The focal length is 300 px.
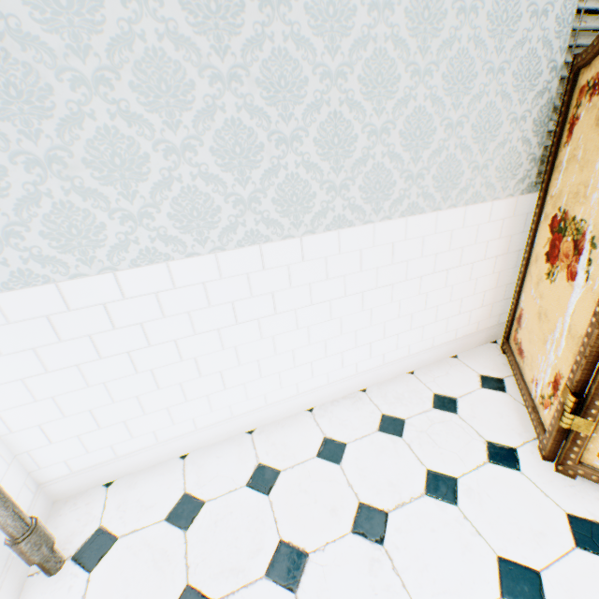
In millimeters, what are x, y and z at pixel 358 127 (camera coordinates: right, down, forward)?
(282, -815, 1421)

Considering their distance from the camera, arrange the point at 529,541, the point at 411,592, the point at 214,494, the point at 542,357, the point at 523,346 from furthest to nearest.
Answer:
the point at 523,346, the point at 542,357, the point at 214,494, the point at 529,541, the point at 411,592

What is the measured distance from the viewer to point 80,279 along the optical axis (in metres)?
1.26

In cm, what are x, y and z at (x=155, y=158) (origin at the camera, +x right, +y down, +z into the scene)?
(-57, -56, 119)

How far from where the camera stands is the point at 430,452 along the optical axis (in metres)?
1.67

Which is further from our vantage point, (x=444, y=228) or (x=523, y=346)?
(x=523, y=346)

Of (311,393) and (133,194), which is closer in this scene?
(133,194)

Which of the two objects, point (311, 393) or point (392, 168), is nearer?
point (392, 168)

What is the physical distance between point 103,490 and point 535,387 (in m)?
2.53

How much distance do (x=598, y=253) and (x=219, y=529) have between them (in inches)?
82.5

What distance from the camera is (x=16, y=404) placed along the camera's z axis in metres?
1.37

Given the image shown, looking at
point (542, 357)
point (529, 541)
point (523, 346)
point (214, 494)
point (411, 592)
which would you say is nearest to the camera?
point (411, 592)

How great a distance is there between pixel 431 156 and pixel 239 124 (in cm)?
104

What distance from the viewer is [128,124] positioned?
1117 mm

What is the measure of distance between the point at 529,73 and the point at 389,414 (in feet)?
6.89

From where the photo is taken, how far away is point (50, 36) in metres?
0.96

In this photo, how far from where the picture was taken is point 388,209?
5.43ft

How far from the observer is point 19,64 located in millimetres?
962

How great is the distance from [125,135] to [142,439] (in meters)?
1.53

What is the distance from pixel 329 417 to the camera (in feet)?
6.40

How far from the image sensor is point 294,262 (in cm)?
158

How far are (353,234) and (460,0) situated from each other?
1126 millimetres

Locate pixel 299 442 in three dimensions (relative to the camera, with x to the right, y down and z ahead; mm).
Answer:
(-3, 864, 1813)
